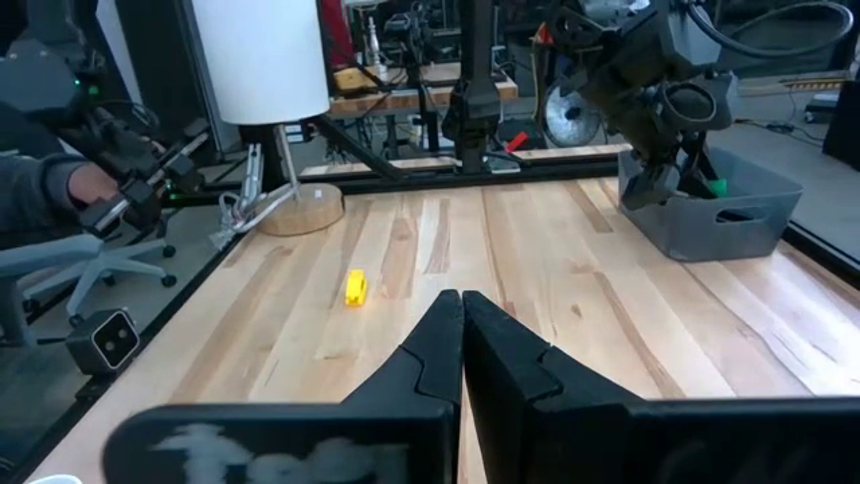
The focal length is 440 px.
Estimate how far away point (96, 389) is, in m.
0.399
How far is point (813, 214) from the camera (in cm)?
209.8
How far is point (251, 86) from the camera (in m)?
0.569
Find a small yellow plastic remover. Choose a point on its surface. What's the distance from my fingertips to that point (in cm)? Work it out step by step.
Where the fingertips would meet: pixel (469, 316), depth ≈ 10.9 cm
Small yellow plastic remover: pixel (354, 287), depth ≈ 48.5 cm
Forward = object depth − fingertip depth = 48.5 − 10.9 = 37.6 cm
Right of the fingertips ≈ -9.1 cm
Down from the fingertips ≈ 3.1 cm
Straight-line distance = √(forward² + right² + down²) = √(37.6² + (-9.1)² + 3.1²) = 38.8 cm
